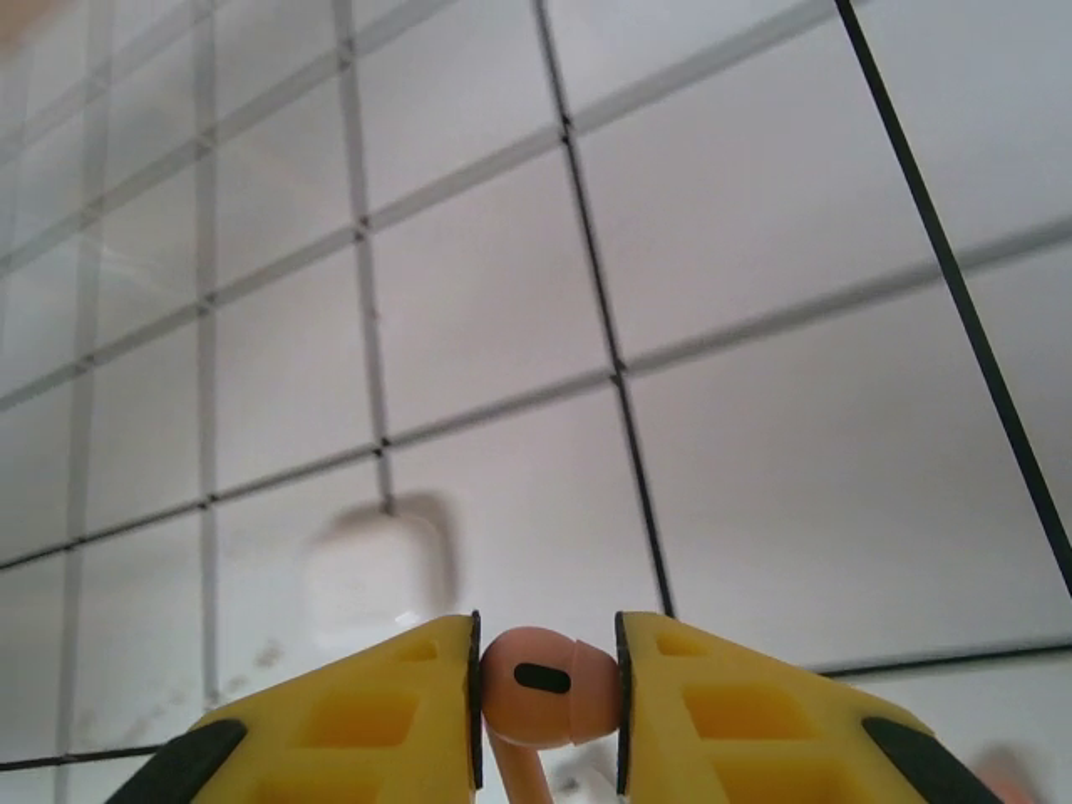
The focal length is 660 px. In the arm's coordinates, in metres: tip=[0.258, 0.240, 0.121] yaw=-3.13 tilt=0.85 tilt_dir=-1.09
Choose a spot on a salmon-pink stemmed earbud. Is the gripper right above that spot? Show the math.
Salmon-pink stemmed earbud: pixel (548, 685)
Going straight down, the gripper lands at: (550, 653)
Gap right in the picture ≈ 0.004 m
Gap up in the picture ≈ -0.004 m
Picture right, in the arm's axes = (cos(yaw), sin(yaw)) = (cos(-3.13), sin(-3.13)) = (-1.000, -0.012)
Picture up, in the arm's axes = (-sin(yaw), cos(yaw)) = (0.012, -1.000)
Move = gap right · picture right + gap up · picture up = 0.004 · (-1.000, -0.012) + (-0.004) · (0.012, -1.000) = (-0.004, 0.004) m
Goal = tip + move = (0.258, 0.240) + (-0.004, 0.004) = (0.254, 0.244) m
Distance to move = √((-0.004)² + 0.004²) = 0.006 m
Lined up (within 0.02 m)? 0.006 < 0.02, so yes
